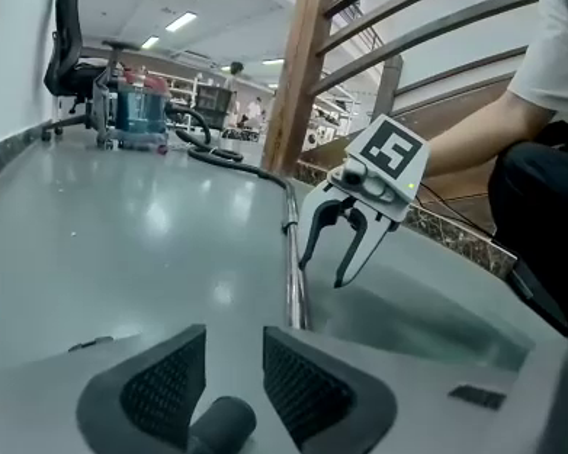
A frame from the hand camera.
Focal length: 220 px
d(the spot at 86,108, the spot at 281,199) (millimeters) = 1488
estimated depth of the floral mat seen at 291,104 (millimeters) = not found
